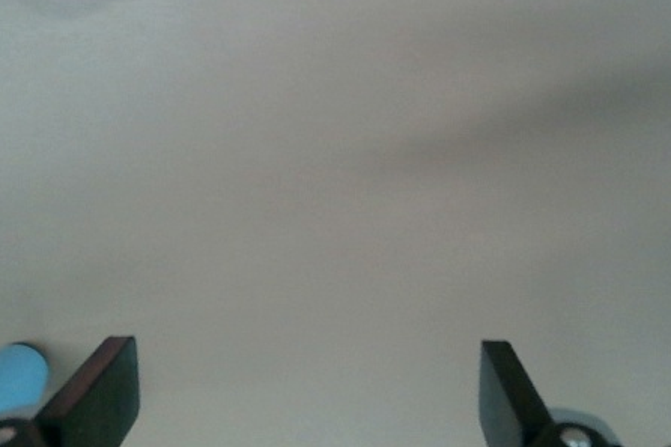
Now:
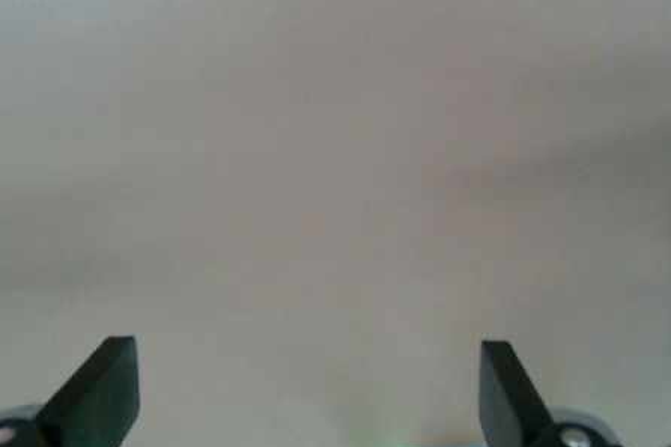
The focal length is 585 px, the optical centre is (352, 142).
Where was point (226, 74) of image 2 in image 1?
[438, 129]
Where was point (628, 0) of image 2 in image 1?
out of view
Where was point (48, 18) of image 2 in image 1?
[231, 87]
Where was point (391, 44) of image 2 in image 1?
[630, 77]
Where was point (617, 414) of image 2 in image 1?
out of view
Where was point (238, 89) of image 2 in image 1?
[452, 145]
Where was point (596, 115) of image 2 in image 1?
out of view
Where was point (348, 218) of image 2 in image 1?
[578, 276]
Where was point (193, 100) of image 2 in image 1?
[400, 162]
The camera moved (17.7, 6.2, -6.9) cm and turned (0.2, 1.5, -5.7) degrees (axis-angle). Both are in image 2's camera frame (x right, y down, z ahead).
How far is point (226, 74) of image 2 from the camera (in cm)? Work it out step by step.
Same point in image 1: (438, 129)
Lens distortion: small
With the camera's turn undone = (438, 129) rotated by (-0.2, -1.5, 5.7) degrees = (423, 139)
Parallax in x = 423 − 226 = 197 px
Pixels from centre = 423 − 352 = 71 px
Depth = (focal length × move right − pixels from centre × move ahead) ÷ parallax = (585 × 17.7 − 71 × (-6.9)) ÷ 197 = (10354.5 − (-489.9)) ÷ 197 = 10844.4 ÷ 197 = 55.0 cm
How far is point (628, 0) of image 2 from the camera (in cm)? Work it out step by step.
Same point in image 1: out of view, so can't triangulate
Depth ≈ 52.3 cm
